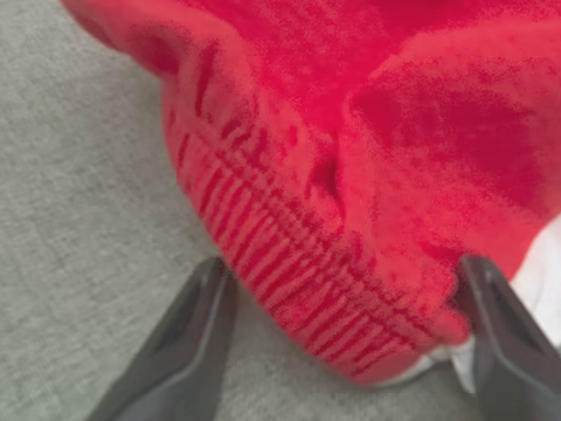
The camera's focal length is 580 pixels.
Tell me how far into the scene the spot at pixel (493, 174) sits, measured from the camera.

Approx. 10.2 centimetres

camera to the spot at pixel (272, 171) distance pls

Approx. 8.8 centimetres

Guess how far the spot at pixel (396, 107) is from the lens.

Approx. 9.9 centimetres

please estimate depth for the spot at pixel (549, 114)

Approx. 9.7 centimetres

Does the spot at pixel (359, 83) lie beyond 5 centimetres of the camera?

Yes

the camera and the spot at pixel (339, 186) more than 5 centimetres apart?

Yes

